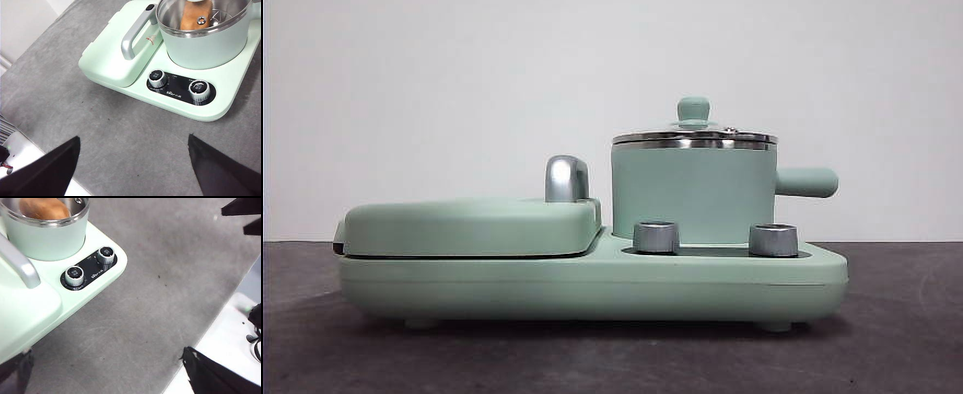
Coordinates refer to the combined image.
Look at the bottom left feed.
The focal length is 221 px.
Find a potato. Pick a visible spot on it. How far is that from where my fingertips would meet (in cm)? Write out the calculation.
Where the fingertips would meet: pixel (110, 354), depth ≈ 12.3 cm
Potato: pixel (44, 206), depth ≈ 37.6 cm
Forward = object depth − fingertip depth = 37.6 − 12.3 = 25.3 cm
Right of the fingertips ≈ -11.0 cm
Down from the fingertips ≈ -19.0 cm
Straight-line distance = √(forward² + right² + down²) = √(25.3² + (-11.0)² + (-19.0)²) = 33.5 cm
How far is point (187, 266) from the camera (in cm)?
55.7
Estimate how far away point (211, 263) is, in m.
0.577
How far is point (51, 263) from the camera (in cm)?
41.3
